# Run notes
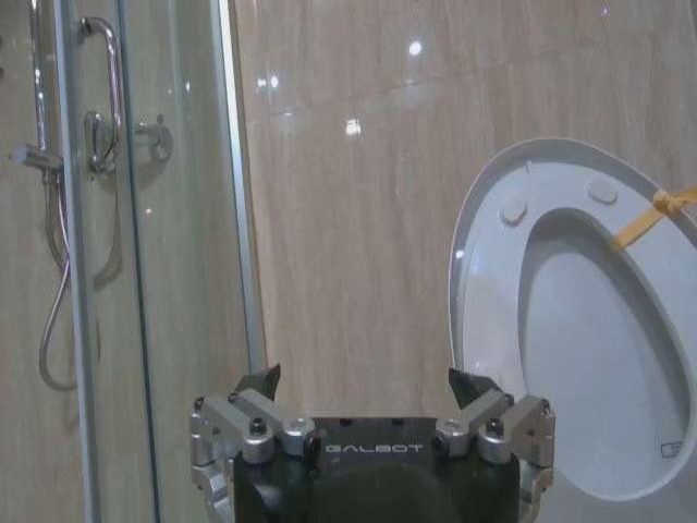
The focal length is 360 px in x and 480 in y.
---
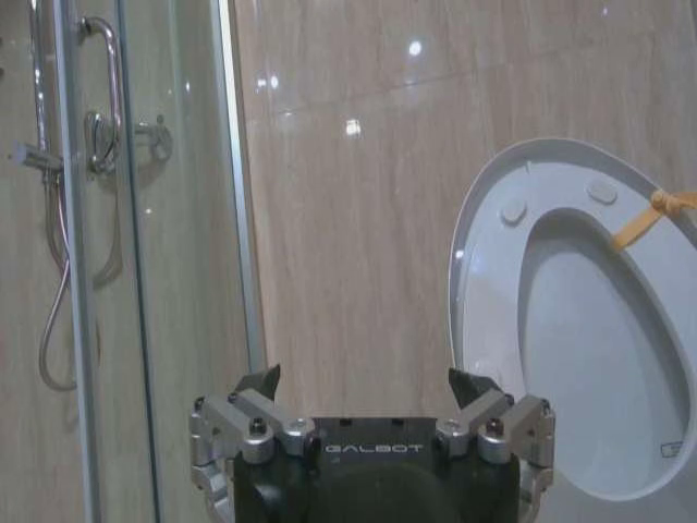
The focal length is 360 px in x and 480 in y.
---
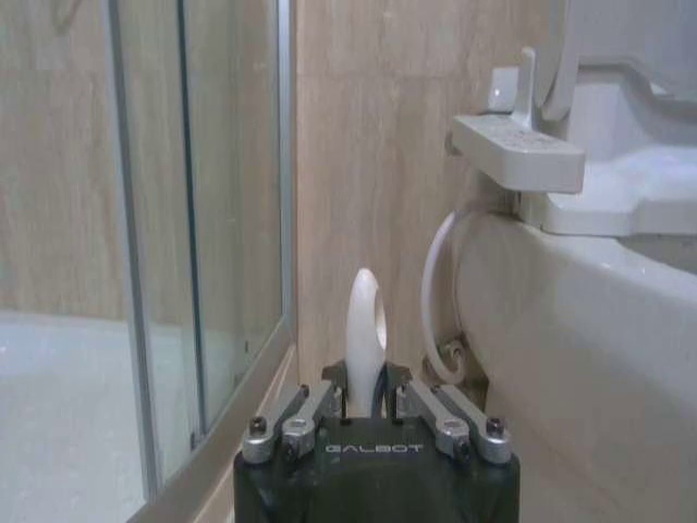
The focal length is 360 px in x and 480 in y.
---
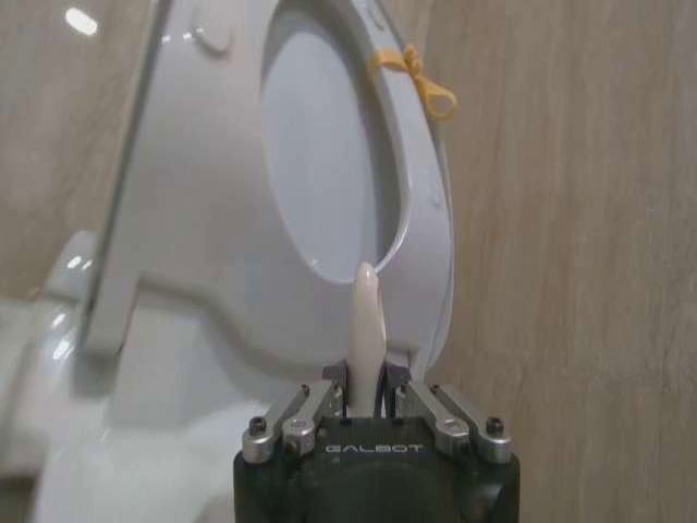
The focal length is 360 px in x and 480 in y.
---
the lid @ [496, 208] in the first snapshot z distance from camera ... 56.3 centimetres.
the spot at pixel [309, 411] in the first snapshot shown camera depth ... 80.1 centimetres.
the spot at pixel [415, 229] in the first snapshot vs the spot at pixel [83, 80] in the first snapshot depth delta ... 37.5 centimetres.
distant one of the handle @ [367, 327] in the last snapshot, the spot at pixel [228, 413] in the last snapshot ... The spot at pixel [228, 413] in the last snapshot.
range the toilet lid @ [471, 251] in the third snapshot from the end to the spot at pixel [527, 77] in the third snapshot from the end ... 46.4 centimetres.
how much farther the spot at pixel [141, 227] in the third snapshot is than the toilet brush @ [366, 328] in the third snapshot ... 16.2 centimetres.
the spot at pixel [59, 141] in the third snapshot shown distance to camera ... 80.1 centimetres.
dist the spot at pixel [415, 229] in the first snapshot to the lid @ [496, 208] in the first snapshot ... 27.3 centimetres.
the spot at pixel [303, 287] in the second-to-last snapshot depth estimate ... 72.2 centimetres.
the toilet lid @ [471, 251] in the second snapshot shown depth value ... 55.7 centimetres.
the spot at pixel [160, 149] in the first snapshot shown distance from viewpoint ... 56.9 centimetres.
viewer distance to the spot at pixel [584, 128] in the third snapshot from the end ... 78.8 centimetres.
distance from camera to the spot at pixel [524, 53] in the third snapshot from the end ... 82.3 centimetres.
